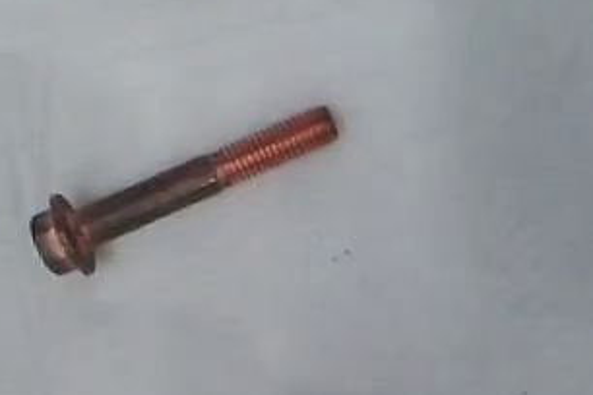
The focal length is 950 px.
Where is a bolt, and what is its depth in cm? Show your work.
Position in the image: (183, 190)
Endpoints: (36, 246), (319, 150)
Size in the image = √((319 − 36)² + (246 − 150)²) = 299 px
Actual size ≈ 7.3 cm
Distance = focal length × actual size ÷ size in the image = 950 × 7.3 ÷ 299 = 23.2 cm
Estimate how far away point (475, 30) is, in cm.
23.0
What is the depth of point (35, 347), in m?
0.245
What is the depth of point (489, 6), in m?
0.230
